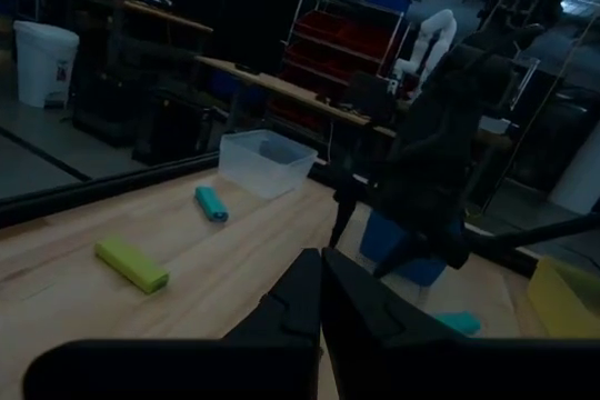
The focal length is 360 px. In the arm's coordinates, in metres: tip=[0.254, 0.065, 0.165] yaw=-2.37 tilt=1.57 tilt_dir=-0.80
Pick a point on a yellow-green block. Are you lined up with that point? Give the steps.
Yellow-green block: at (118, 253)
Where the gripper would land, going straight down: below the picture
Gap right in the picture ≈ -0.124 m
Gap up in the picture ≈ 0.201 m
Picture right, in the arm's axes = (cos(yaw), sin(yaw)) = (cos(-2.37), sin(-2.37)) = (-0.717, -0.697)
Picture up, in the arm's axes = (-sin(yaw), cos(yaw)) = (0.697, -0.717)
Move = gap right * picture right + gap up * picture up = -0.124 * (-0.717, -0.697) + 0.201 * (0.697, -0.717) = (0.229, -0.058) m
Target = tip + move = (0.254, 0.065) + (0.229, -0.058) = (0.483, 0.007) m
Length of the move = sqrt(0.229^2 + (-0.058)^2) = 0.236 m
Lined up (within 0.02 m)? 0.236 >= 0.02, so no
